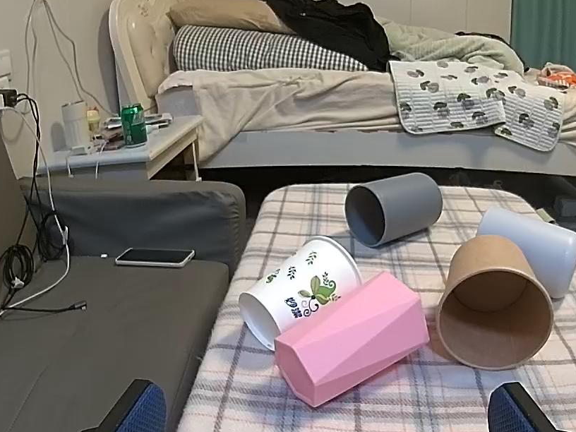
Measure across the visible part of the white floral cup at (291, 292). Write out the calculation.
Physical size ≈ 10.0 cm
Endpoints: (246, 326), (348, 252)
Apparent size = sqrt((348 - 246)^2 + (326 - 252)^2) = 126 px
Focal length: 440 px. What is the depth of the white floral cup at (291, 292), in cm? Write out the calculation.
Depth = focal length * physical size / apparent size = 440 * 10.0 / 126 = 34.9 cm
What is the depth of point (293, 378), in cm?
28.5
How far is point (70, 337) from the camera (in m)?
0.638
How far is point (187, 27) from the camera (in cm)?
159.2
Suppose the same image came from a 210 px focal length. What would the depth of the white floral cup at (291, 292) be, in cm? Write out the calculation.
Depth = focal length * physical size / apparent size = 210 * 10.0 / 126 = 16.7 cm
